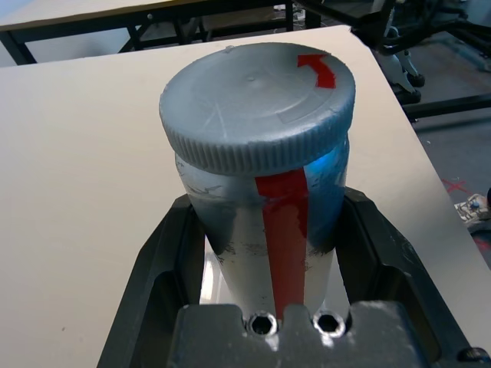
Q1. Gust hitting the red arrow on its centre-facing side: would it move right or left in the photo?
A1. right

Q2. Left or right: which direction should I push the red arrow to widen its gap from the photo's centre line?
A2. right

